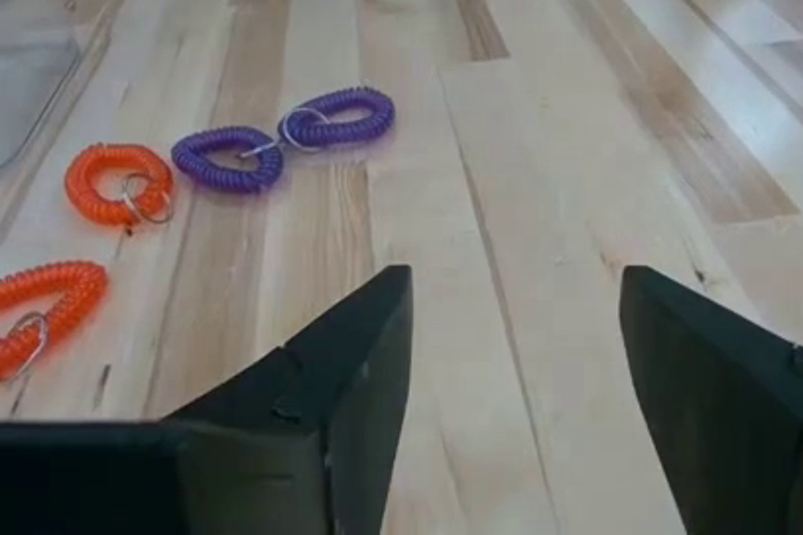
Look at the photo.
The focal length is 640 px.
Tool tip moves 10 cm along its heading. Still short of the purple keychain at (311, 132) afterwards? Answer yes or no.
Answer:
yes
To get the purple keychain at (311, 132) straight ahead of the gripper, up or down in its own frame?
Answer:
down
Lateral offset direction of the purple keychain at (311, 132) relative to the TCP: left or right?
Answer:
left
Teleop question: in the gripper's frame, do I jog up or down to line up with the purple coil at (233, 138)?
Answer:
down
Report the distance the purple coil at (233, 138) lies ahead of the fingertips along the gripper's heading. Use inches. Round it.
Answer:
8 in
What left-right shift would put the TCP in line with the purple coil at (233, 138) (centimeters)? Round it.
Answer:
12 cm left
